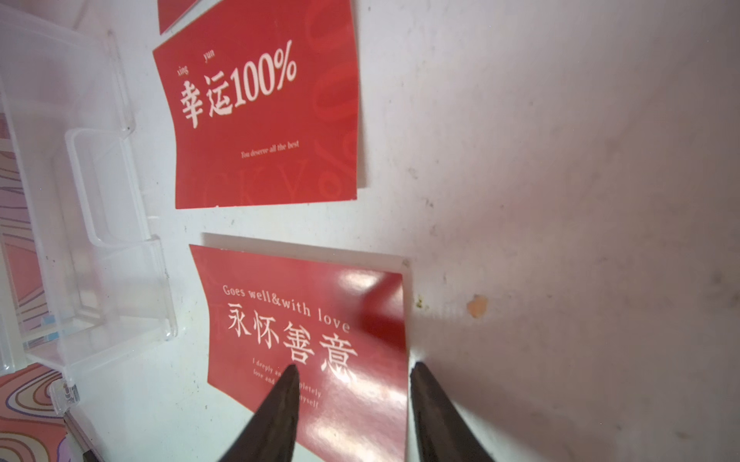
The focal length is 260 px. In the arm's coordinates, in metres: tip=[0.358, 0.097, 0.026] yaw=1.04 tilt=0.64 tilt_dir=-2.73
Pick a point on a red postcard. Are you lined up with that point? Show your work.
Red postcard: pixel (258, 68)
Spot straight below the gripper: (378, 357)
Error right in the image: about -0.063 m
Error up in the image: about 0.119 m
Image right, in the arm's axes = (cos(yaw), sin(yaw)) = (cos(1.04), sin(1.04)) = (0.506, 0.862)
Image up, in the arm's axes = (-sin(yaw), cos(yaw)) = (-0.862, 0.506)
Move = error right * image right + error up * image up = -0.063 * (0.506, 0.862) + 0.119 * (-0.862, 0.506) = (-0.134, 0.006) m
Target = tip + move = (0.358, 0.097) + (-0.134, 0.006) = (0.224, 0.103) m
Distance to move = sqrt((-0.134)^2 + 0.006^2) = 0.134 m
Lined up (within 0.02 m)? 0.134 >= 0.02, so no
